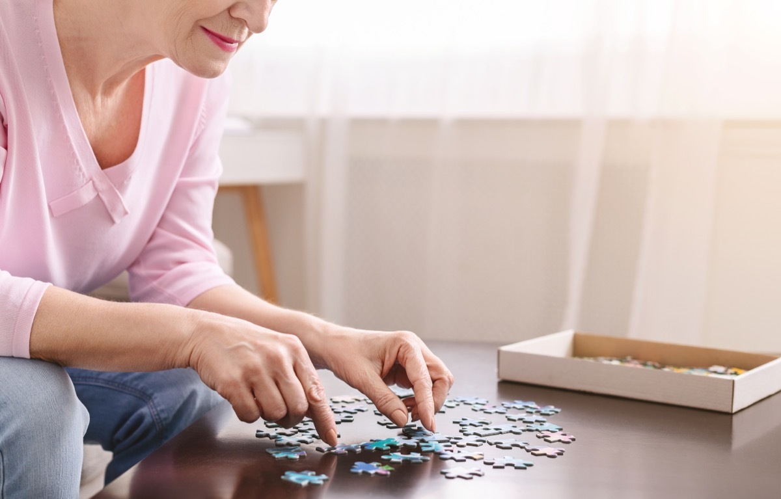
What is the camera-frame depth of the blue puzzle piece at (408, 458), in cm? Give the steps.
Opposite edges: (381, 458), (430, 458)
True span parallel to the image plane ≈ 4.8 cm
Apparent span = 430 - 381 = 49 px
Focal length ≈ 870 px
Distance = focal length · true span / apparent span = 870 · 4.8 / 49 = 85.2 cm
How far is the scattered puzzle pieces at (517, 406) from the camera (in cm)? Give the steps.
Opposite edges: (501, 403), (538, 406)
True span parallel to the image plane ≈ 4.8 cm
Apparent span = √((538 - 501)² + (406 - 403)²) = 37 px
Distance = focal length · true span / apparent span = 870 · 4.8 / 37 = 112.9 cm
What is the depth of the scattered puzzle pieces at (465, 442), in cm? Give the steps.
Opposite edges: (449, 441), (485, 440)
True span parallel to the image plane ≈ 3.9 cm
Apparent span = √((485 - 449)² + (441 - 440)²) = 36 px
Distance = focal length · true span / apparent span = 870 · 3.9 / 36 = 94.2 cm
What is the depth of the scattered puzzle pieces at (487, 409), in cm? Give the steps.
Opposite edges: (471, 409), (507, 410)
True span parallel to the image plane ≈ 4.5 cm
Apparent span = √((507 - 471)² + (410 - 409)²) = 36 px
Distance = focal length · true span / apparent span = 870 · 4.5 / 36 = 108.8 cm
